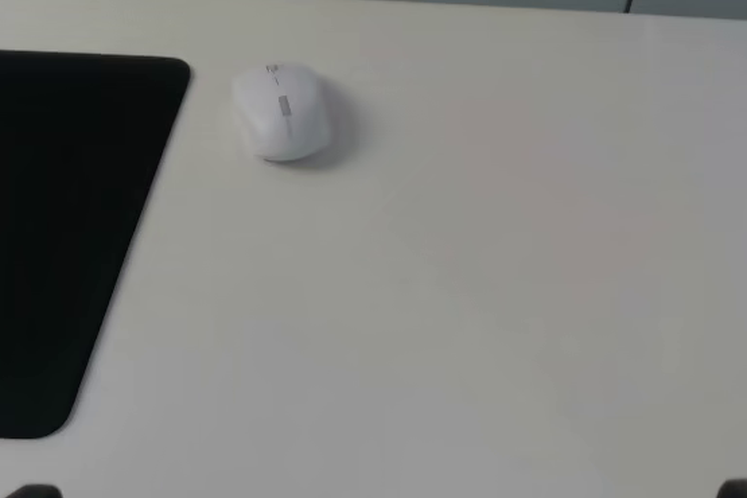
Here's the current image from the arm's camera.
the mouse physical width (inches) = 2.3
